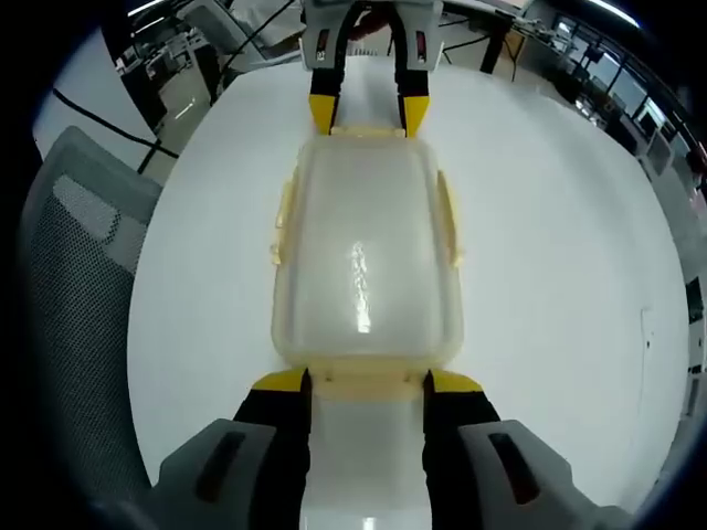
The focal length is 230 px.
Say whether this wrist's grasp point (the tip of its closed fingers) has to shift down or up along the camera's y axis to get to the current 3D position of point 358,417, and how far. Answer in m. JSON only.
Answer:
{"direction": "down", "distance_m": 0.029}

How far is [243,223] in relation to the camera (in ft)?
0.508

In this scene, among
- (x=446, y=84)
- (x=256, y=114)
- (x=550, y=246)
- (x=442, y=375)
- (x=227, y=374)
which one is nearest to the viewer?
(x=442, y=375)

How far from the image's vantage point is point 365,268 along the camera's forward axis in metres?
0.142

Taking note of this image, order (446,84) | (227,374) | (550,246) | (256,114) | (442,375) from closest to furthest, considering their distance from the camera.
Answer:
1. (442,375)
2. (227,374)
3. (550,246)
4. (256,114)
5. (446,84)

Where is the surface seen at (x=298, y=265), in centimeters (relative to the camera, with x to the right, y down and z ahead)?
(-4.0, -0.2, 14.3)

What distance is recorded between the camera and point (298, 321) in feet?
0.429

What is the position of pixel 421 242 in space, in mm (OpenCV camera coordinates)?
(39, -17, 149)

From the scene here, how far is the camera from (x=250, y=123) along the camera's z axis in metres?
0.201

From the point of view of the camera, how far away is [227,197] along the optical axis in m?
0.164

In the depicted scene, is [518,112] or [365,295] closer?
[365,295]

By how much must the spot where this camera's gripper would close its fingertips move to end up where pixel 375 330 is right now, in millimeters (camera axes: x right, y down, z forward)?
(-4, -20, 2)

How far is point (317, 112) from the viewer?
15.1 centimetres

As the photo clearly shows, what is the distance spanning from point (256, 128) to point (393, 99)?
153mm

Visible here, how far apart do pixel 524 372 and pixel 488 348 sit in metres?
0.036

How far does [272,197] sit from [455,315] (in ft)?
0.501

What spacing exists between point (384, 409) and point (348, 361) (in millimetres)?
35

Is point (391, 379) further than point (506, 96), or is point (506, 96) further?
point (506, 96)

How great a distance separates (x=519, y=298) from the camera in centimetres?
13.6

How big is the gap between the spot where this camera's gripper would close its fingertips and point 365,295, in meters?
0.042

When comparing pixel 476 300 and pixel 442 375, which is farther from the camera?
pixel 476 300

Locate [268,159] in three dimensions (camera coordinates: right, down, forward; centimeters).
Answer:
(-8.1, -9.5, 17.7)

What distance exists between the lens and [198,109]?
4.884 feet

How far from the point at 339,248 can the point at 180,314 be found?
0.421 feet

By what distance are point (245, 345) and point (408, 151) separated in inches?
7.18

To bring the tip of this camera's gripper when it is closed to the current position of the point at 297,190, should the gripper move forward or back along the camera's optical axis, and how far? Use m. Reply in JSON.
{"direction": "forward", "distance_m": 0.028}

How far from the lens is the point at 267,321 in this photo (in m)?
0.131
